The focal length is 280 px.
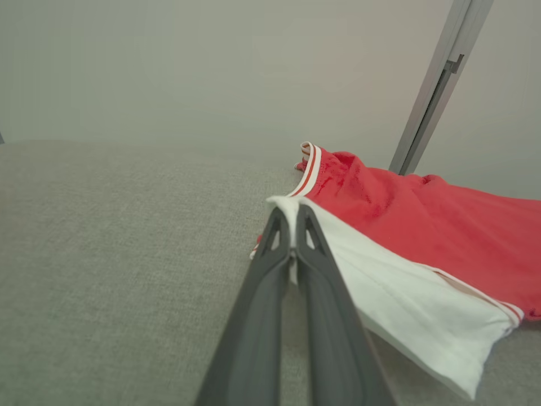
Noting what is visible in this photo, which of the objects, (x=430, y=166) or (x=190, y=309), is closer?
(x=190, y=309)

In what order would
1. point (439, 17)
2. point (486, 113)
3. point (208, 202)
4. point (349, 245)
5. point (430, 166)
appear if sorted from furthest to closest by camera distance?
point (430, 166) → point (486, 113) → point (439, 17) → point (208, 202) → point (349, 245)

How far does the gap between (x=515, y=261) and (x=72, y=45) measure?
800mm

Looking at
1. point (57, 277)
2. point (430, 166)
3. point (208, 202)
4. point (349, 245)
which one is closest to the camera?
point (349, 245)

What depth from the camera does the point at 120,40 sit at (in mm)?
549

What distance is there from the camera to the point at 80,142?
0.36m

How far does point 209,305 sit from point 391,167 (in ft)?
1.86

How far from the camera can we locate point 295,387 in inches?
5.62

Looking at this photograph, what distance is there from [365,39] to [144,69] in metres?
0.44

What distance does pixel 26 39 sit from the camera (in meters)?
0.57

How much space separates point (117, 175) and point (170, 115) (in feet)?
1.23

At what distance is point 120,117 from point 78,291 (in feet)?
1.89

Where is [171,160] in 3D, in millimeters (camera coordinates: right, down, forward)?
(-117, -51, 339)

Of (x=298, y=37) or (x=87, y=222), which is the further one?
(x=298, y=37)

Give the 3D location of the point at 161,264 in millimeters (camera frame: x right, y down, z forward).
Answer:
(-76, 43, 203)

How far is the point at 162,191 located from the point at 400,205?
0.789 ft

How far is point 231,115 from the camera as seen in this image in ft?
1.99

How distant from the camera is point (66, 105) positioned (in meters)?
0.65

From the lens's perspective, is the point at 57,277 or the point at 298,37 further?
the point at 298,37

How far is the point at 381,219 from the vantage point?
0.26m

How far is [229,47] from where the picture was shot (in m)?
0.53

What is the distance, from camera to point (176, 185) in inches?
11.47

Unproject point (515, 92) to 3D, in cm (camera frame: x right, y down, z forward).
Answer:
(50.0, -22.7, 49.5)
